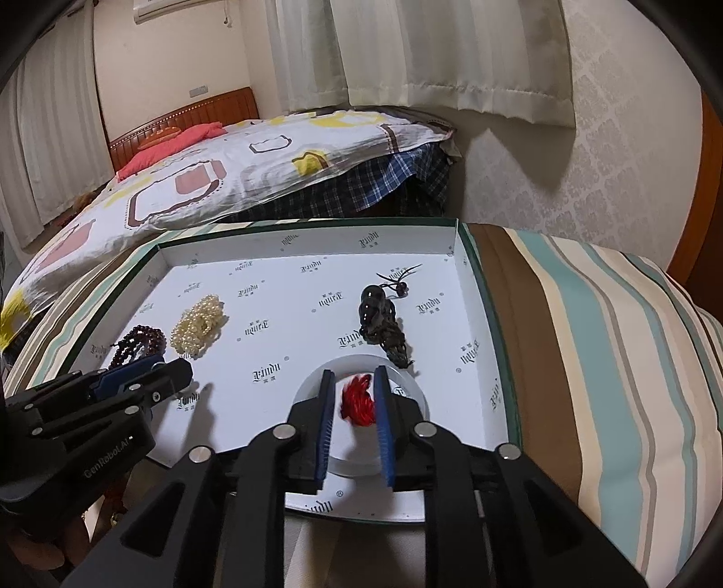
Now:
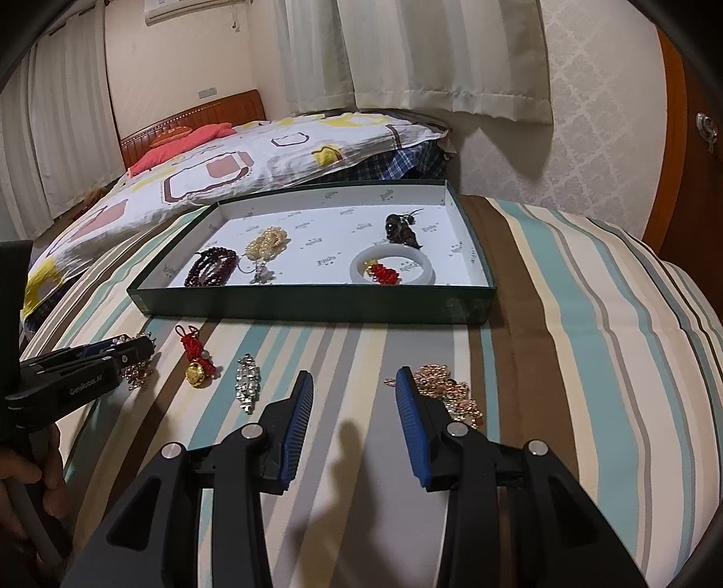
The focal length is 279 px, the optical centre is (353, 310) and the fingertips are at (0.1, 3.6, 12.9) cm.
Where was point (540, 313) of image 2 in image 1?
[577, 482]
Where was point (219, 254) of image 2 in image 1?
[146, 335]
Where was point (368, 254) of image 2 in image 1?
[332, 368]
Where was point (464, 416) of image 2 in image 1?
out of view
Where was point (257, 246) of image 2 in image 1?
[181, 334]
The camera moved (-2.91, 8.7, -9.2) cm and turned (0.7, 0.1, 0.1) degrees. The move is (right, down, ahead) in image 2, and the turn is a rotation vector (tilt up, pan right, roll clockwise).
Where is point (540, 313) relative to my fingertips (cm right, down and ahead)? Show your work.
Same point in image 1: (577, 482)
Lens distortion: too large to triangulate
Estimated depth ≈ 18.0 cm
Right of the camera ≈ 14.5 cm
Down from the camera ≈ 0.2 cm
From the fingertips = (right, down, depth) − fingertips = (14.5, 0.2, 18.0) − (0.1, 3.6, 12.9) = (14.4, -3.4, 5.1) cm
Is that point where the fingertips would close? no
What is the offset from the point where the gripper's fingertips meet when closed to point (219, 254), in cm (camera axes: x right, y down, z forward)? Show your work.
Same point in image 1: (146, 335)
Lens distortion: too large to triangulate
Estimated depth ≈ 27.5 cm
Right of the camera ≈ -14.7 cm
Down from the camera ≈ -6.2 cm
From the fingertips = (right, down, depth) − fingertips = (-14.7, -6.2, 27.5) − (0.1, 3.6, 12.9) = (-14.8, -9.8, 14.6) cm
Is that point where the fingertips would close? no
